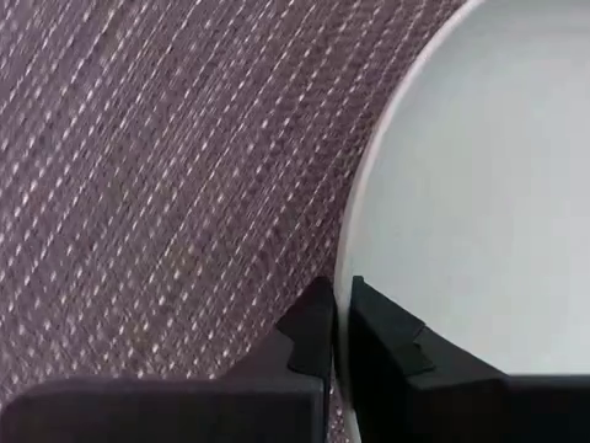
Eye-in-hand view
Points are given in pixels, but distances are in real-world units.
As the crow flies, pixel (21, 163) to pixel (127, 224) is 41 millimeters.
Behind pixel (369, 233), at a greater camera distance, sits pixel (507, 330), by 22 millimeters.
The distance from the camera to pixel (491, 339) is 136 millimeters.
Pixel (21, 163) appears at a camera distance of 138 millimeters.
